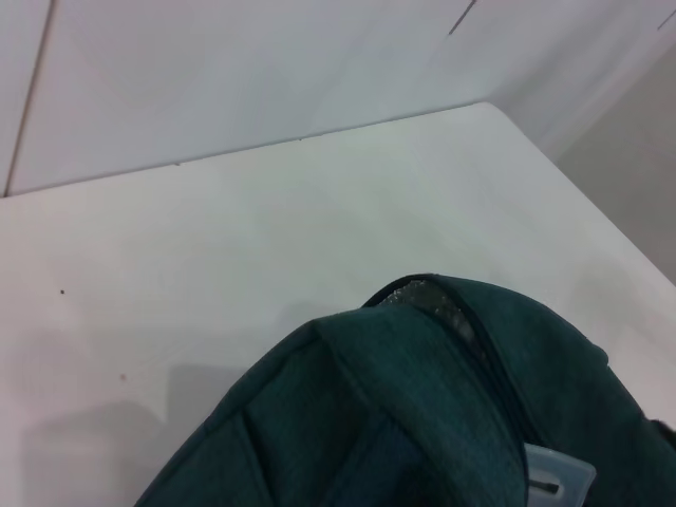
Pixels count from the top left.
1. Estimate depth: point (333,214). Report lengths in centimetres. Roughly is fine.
Point (333,214) sits about 51 cm away.
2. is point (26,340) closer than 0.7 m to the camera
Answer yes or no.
yes
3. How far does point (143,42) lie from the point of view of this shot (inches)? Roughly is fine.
I'd estimate 13 in.
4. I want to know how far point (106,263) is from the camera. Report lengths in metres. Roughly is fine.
It's about 0.37 m away.
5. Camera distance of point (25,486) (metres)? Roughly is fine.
Roughly 0.28 m.
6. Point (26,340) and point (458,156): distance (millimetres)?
That's roughly 474 mm.
